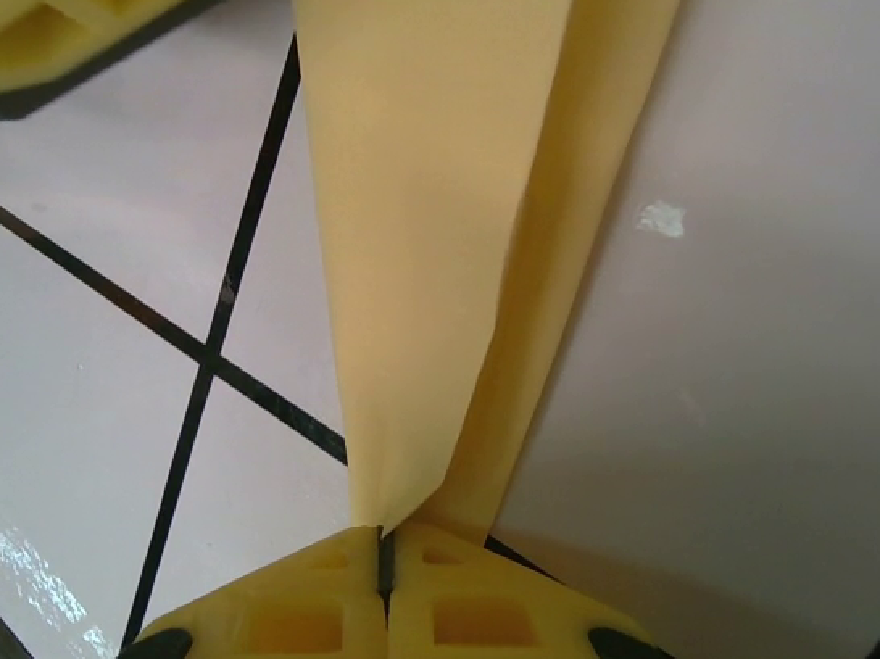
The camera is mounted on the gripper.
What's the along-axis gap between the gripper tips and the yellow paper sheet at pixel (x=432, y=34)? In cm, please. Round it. 2 centimetres
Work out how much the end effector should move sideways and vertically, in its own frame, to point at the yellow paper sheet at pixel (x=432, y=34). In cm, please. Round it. 1 centimetre right, 7 centimetres up
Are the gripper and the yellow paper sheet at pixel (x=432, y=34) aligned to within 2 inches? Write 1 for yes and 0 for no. 0
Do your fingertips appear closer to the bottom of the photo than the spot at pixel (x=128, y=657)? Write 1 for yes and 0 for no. 0
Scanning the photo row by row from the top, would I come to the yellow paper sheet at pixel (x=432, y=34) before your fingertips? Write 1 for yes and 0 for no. 1
